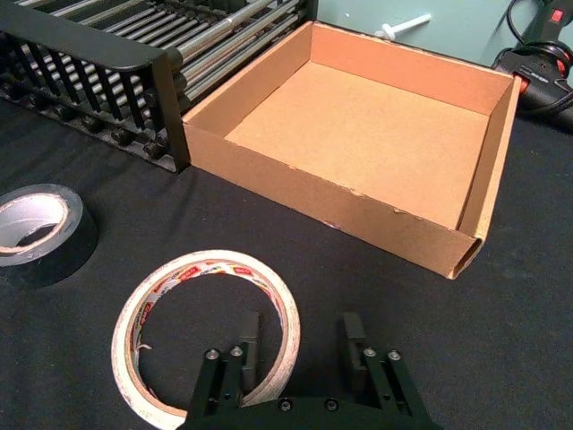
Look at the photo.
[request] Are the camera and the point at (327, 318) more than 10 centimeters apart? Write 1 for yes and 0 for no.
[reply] 1
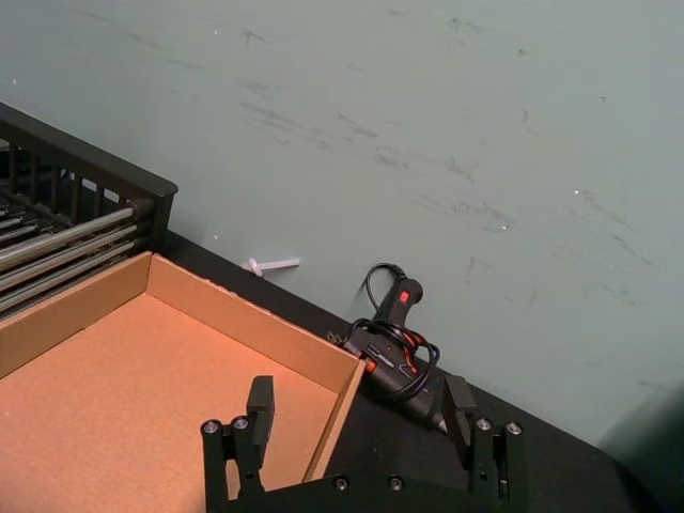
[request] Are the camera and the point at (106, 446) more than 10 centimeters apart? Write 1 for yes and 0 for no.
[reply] 1
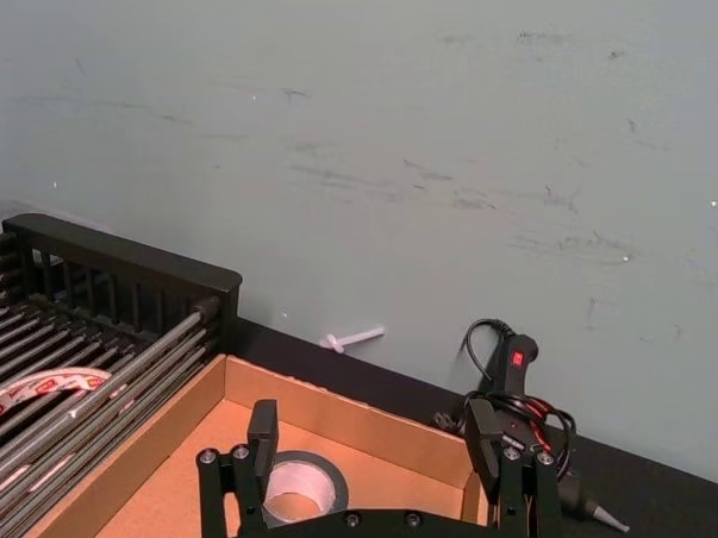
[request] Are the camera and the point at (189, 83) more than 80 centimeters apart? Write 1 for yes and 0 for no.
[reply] 0
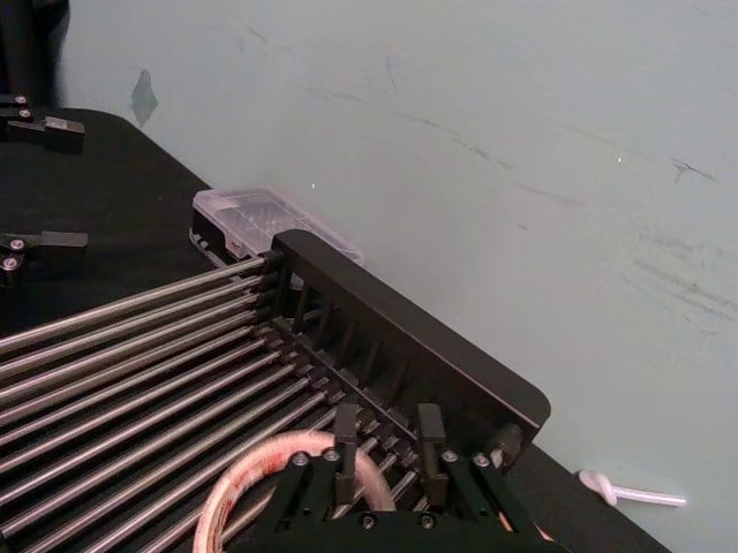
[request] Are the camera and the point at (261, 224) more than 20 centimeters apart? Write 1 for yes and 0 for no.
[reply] 1
